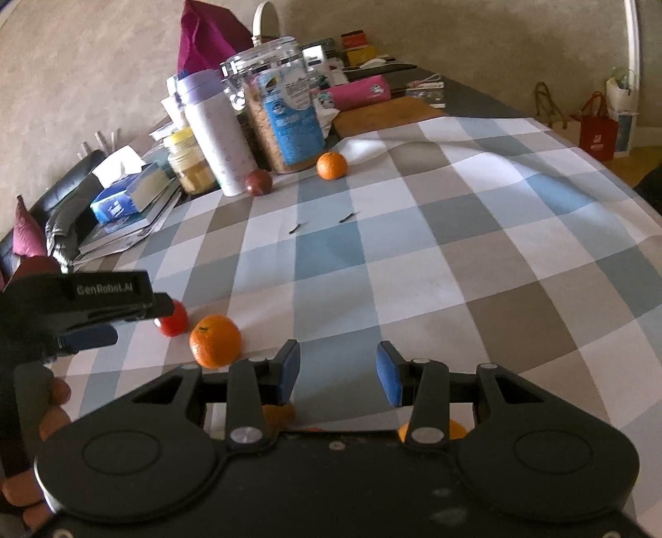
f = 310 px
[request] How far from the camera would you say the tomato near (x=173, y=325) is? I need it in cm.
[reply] Approx. 24.8cm.
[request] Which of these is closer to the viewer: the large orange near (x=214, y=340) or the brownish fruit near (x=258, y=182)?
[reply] The large orange.
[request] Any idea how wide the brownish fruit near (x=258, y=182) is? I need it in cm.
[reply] Approx. 3.7cm.
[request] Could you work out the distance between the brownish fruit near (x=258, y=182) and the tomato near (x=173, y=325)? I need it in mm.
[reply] Approx. 223mm.
